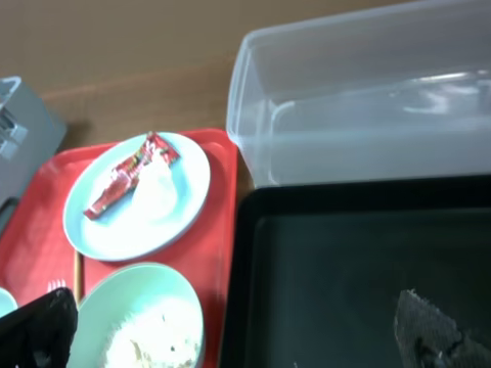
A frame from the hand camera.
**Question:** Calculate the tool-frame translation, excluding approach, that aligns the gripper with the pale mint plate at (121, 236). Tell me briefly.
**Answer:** Shift 5.2 inches left and 5.5 inches down.

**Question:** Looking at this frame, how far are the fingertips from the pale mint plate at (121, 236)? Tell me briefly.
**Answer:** It's 12.3 inches.

